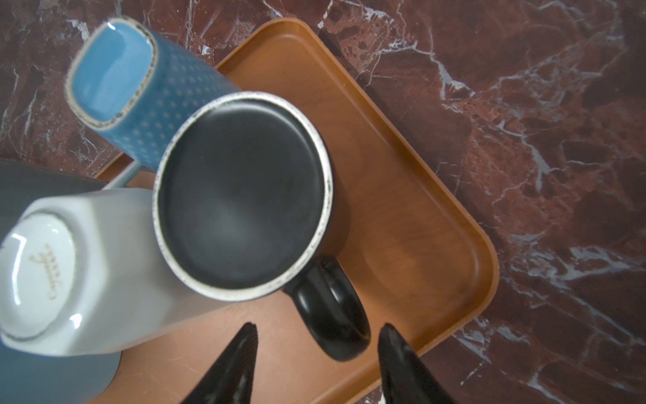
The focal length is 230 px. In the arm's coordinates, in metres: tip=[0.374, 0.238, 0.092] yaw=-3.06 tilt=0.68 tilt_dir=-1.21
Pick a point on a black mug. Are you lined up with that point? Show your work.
Black mug: pixel (247, 226)
Spot straight below the gripper: (312, 333)
Gap right in the image ≈ -0.023 m
Gap up in the image ≈ 0.040 m
Image right, in the arm's axes = (cos(yaw), sin(yaw)) = (cos(-3.06), sin(-3.06)) = (-0.997, -0.082)
Image up, in the arm's axes = (-sin(yaw), cos(yaw)) = (0.082, -0.997)
Move = gap right × image right + gap up × image up = -0.023 × (-0.997, -0.082) + 0.040 × (0.082, -0.997) = (0.026, -0.038) m
Target = tip + move = (0.374, 0.238) + (0.026, -0.038) = (0.400, 0.200) m
Distance to move = √(0.026² + (-0.038)²) = 0.046 m
Lined up (within 0.02 m)? 0.046 ≥ 0.02, so no
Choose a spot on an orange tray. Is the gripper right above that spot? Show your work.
Orange tray: pixel (418, 260)
Spot straight below the gripper: (312, 333)
Gap right in the image ≈ 0.061 m
Gap up in the image ≈ 0.025 m
Image right, in the arm's axes = (cos(yaw), sin(yaw)) = (cos(-3.06), sin(-3.06)) = (-0.997, -0.082)
Image up, in the arm's axes = (-sin(yaw), cos(yaw)) = (0.082, -0.997)
Move = gap right × image right + gap up × image up = 0.061 × (-0.997, -0.082) + 0.025 × (0.082, -0.997) = (-0.059, -0.030) m
Target = tip + move = (0.374, 0.238) + (-0.059, -0.030) = (0.315, 0.208) m
Distance to move = √((-0.059)² + (-0.030)²) = 0.066 m
Lined up (within 0.02 m)? 0.066 ≥ 0.02, so no
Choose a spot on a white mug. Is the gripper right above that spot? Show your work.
White mug: pixel (93, 293)
Spot straight below the gripper: (312, 333)
Gap right in the image ≈ -0.075 m
Gap up in the image ≈ 0.017 m
Image right, in the arm's axes = (cos(yaw), sin(yaw)) = (cos(-3.06), sin(-3.06)) = (-0.997, -0.082)
Image up, in the arm's axes = (-sin(yaw), cos(yaw)) = (0.082, -0.997)
Move = gap right × image right + gap up × image up = -0.075 × (-0.997, -0.082) + 0.017 × (0.082, -0.997) = (0.076, -0.011) m
Target = tip + move = (0.374, 0.238) + (0.076, -0.011) = (0.450, 0.227) m
Distance to move = √(0.076² + (-0.011)²) = 0.077 m
Lined up (within 0.02 m)? 0.077 ≥ 0.02, so no
